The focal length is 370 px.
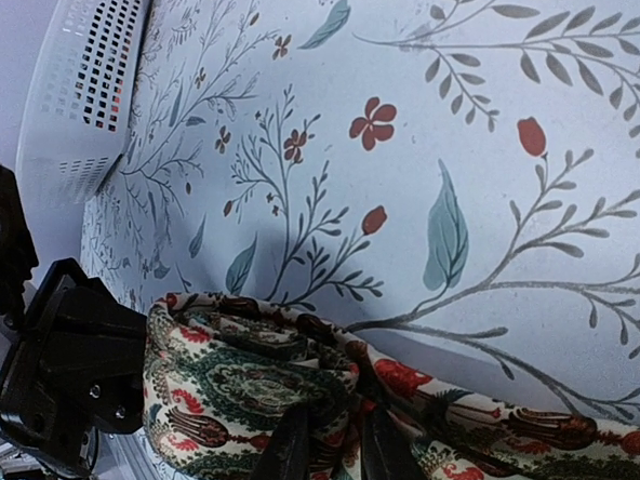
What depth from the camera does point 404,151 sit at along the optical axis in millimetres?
97

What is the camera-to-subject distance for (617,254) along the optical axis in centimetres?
5.7

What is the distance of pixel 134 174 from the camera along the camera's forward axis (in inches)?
11.44

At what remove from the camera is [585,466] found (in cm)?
5.2

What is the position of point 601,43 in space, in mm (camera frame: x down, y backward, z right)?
(-44, -57, 63)

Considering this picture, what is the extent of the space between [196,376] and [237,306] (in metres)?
0.035

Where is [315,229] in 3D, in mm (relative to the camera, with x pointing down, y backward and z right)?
(-3, -121, -2)

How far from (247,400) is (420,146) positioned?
0.082 m

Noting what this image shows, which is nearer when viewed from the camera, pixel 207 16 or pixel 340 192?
pixel 340 192

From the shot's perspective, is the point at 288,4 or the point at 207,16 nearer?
the point at 288,4

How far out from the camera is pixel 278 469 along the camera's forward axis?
6.4 cm

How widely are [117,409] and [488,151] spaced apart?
181 millimetres

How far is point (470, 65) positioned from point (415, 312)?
0.218ft

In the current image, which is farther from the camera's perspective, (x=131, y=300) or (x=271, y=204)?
(x=131, y=300)

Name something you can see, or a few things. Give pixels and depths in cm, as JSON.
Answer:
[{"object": "roll", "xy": [242, 391], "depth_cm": 9.1}]

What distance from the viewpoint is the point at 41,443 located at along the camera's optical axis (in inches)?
4.30

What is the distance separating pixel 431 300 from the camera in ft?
0.294

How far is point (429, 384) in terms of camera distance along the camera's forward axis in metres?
0.080
